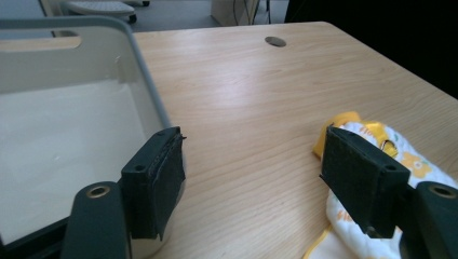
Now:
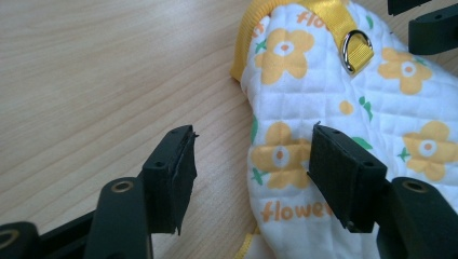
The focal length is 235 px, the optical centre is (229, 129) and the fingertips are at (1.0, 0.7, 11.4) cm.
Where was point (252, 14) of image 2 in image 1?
[334, 122]
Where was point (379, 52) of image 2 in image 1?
[401, 153]
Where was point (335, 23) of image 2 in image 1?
[378, 134]
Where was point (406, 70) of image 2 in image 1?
[416, 165]
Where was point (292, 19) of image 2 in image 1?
[355, 130]
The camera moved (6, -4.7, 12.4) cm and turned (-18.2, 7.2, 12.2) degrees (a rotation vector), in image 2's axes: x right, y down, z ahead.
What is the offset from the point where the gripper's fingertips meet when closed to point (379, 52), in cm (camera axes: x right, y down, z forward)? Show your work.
Match in image 1: (401, 153)
Lens distortion: small, but the point shifts too little to triangulate reliably
Depth by eye ~ 13.1 cm
Right of the camera ~ 8.5 cm
Down from the camera ~ -4.4 cm
Offset = (right, down, depth) - fingertips = (8.5, -4.4, 13.1) - (1.0, 0.7, 11.4) = (7.5, -5.1, 1.7) cm
Would the fingertips close on that exact spot? no
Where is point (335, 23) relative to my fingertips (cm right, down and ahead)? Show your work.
Match in image 1: (378, 134)
Lens distortion: small
Without the rotation = (378, 134) rotated by (18.2, -7.2, -12.2) degrees = (337, 31)
Parallax in y = 31 - 23 = 8 px, too small to triangulate
Depth by eye ~ 12.1 cm
Right of the camera = (x - centre x) * depth / focal length = (335 - 229) * 12.1 / 235 = 5.5 cm
Down from the camera = (y - centre y) * depth / focal length = (23 - 129) * 12.1 / 235 = -5.5 cm
Offset = (right, down, depth) - fingertips = (5.5, -5.5, 12.1) - (1.0, 0.7, 11.4) = (4.5, -6.2, 0.7) cm
Would the fingertips close on that exact spot? no
